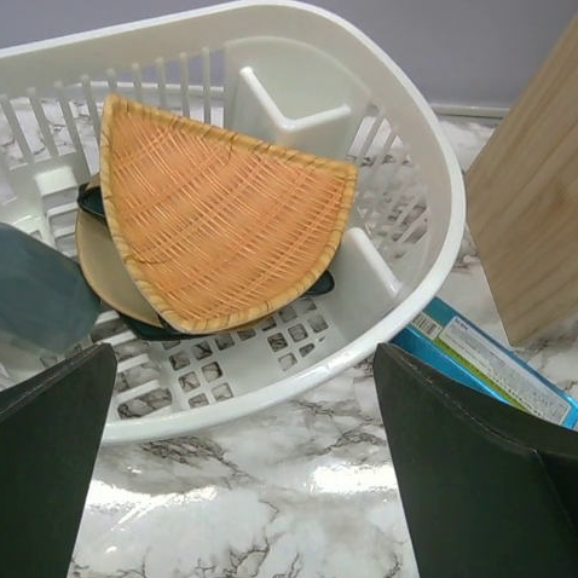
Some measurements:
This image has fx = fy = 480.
From the camera's view, which side of the grey-blue cup should you push, left or right, to slide it toward the orange woven wedge?
left

The arm must reach the grey-blue cup, starting from the orange woven wedge; which direction across the image is that, left or right?
left

